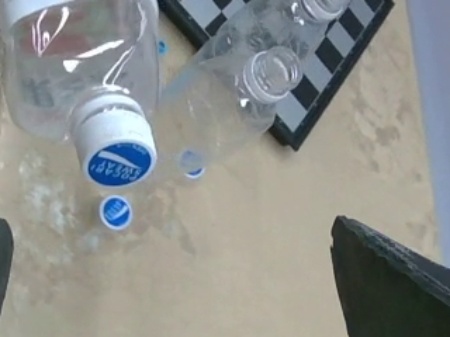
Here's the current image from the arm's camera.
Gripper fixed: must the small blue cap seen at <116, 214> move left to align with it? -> no
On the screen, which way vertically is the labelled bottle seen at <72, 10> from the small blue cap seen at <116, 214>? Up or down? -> up
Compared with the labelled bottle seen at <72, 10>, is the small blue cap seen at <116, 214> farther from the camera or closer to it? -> farther
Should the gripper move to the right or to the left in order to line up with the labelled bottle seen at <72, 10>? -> left
